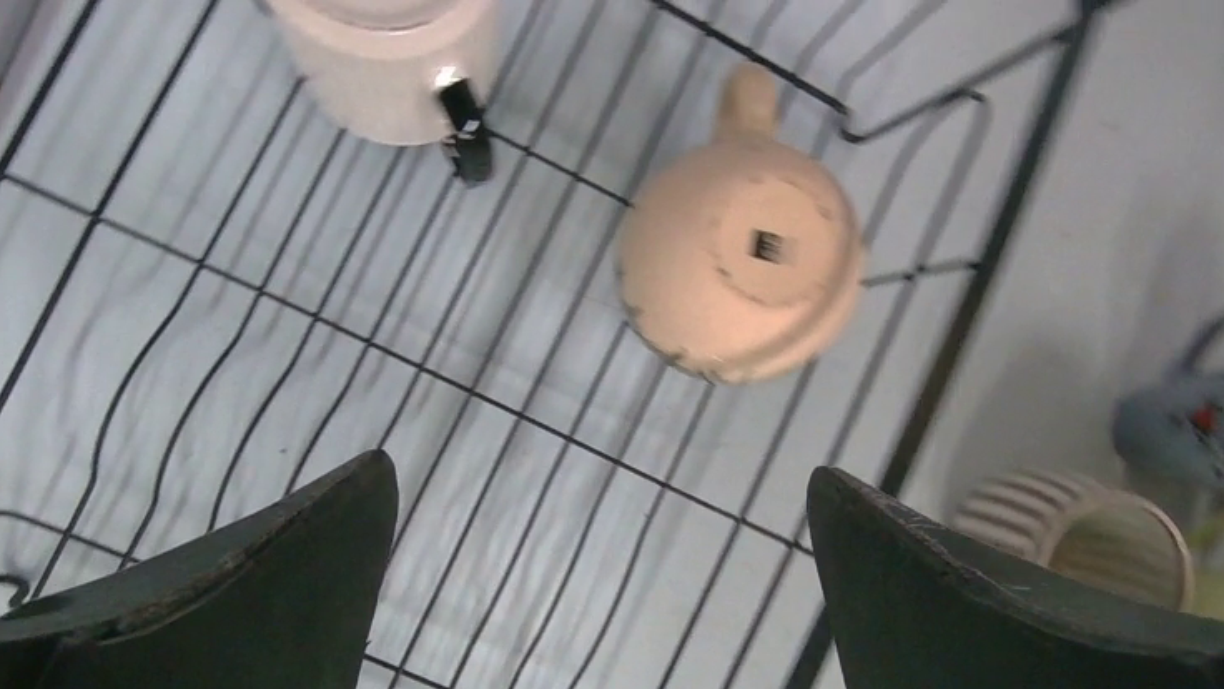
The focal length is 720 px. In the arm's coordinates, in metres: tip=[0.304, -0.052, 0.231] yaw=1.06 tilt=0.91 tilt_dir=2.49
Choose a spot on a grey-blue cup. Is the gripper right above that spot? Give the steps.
Grey-blue cup: pixel (1206, 428)
Where the gripper would land: (526, 446)
Error right in the picture ≈ 0.333 m
Error up in the picture ≈ 0.008 m
Picture right, in the arm's axes = (cos(yaw), sin(yaw)) = (cos(1.06), sin(1.06)) = (0.489, 0.872)
Picture up, in the arm's axes = (-sin(yaw), cos(yaw)) = (-0.872, 0.489)
Move = error right * picture right + error up * picture up = 0.333 * (0.489, 0.872) + 0.008 * (-0.872, 0.489) = (0.156, 0.294) m
Goal = tip + move = (0.304, -0.052) + (0.156, 0.294) = (0.460, 0.242) m
Distance to move = sqrt(0.156^2 + 0.294^2) = 0.333 m
Lined up (within 0.02 m)? 0.333 >= 0.02, so no
